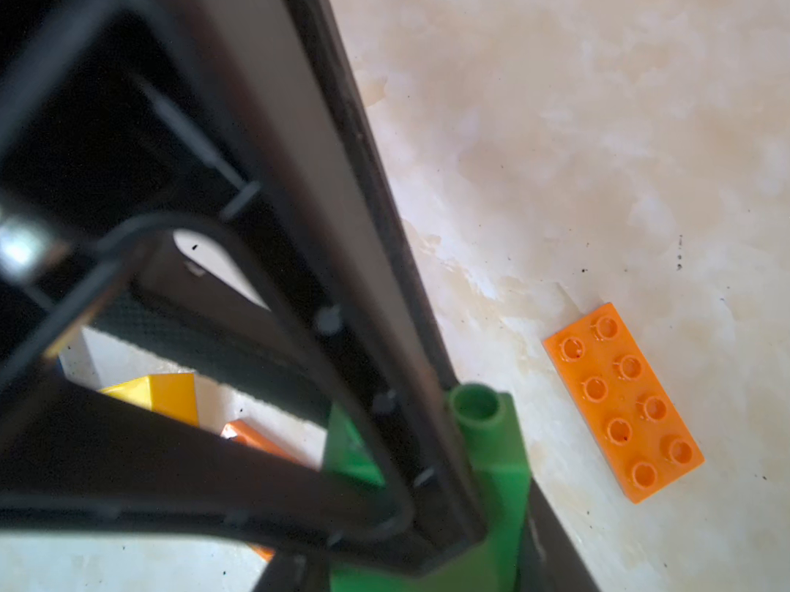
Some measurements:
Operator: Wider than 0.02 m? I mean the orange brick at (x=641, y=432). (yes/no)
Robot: yes
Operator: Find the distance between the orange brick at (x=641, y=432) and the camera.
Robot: approx. 0.190 m
